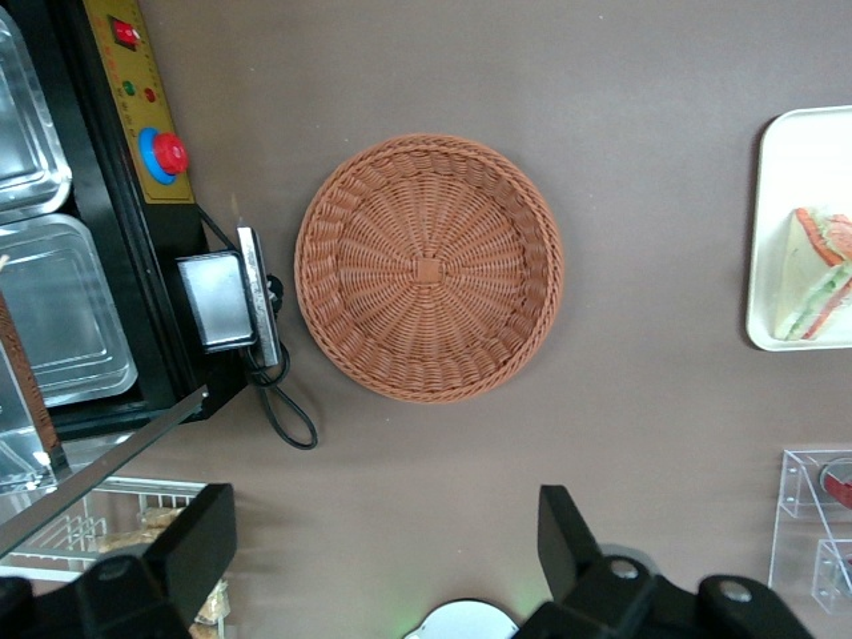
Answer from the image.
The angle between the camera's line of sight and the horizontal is 76°.
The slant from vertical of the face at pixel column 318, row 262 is 30°.
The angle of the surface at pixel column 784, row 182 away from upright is 89°.
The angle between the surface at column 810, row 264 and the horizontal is 84°.
